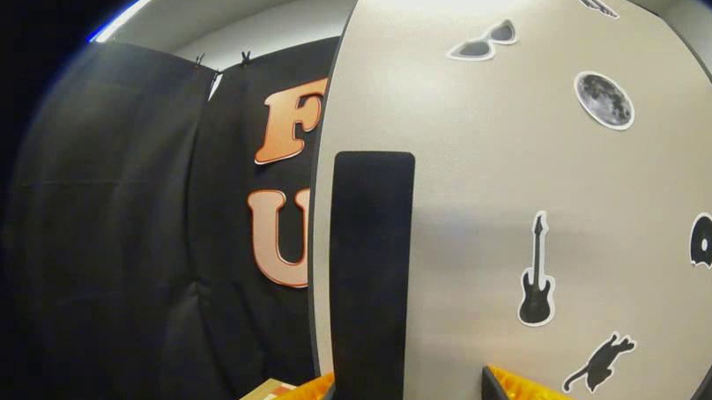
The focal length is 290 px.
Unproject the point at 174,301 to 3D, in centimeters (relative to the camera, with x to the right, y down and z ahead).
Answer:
(-65.8, 34.9, 80.8)

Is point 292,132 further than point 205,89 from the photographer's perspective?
No

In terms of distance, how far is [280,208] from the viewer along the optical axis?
0.80 metres

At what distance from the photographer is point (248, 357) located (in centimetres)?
76.6

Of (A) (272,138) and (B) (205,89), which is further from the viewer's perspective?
(B) (205,89)

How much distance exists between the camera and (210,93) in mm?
1085

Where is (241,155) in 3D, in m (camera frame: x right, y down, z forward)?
(-0.387, -0.183, 0.911)

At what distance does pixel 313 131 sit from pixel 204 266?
0.60 m

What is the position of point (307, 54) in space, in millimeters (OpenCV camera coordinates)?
(-212, -633, 946)

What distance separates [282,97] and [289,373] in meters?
1.00

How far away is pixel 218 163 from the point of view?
94.1 centimetres

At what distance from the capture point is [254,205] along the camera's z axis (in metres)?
0.84

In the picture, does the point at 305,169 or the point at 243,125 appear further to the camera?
the point at 243,125

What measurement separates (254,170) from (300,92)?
12.68 inches

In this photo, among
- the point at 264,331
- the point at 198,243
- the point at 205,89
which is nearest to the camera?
the point at 264,331

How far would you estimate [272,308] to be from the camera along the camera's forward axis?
75.9 cm

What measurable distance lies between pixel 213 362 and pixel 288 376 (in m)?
0.32

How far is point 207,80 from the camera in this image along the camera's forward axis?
1.08m

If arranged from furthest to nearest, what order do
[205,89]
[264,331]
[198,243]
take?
[205,89] → [198,243] → [264,331]

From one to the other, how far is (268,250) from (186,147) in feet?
2.08

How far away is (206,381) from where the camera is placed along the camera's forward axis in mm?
741

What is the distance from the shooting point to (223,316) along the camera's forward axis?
0.81m

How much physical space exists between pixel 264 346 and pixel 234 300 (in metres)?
0.19
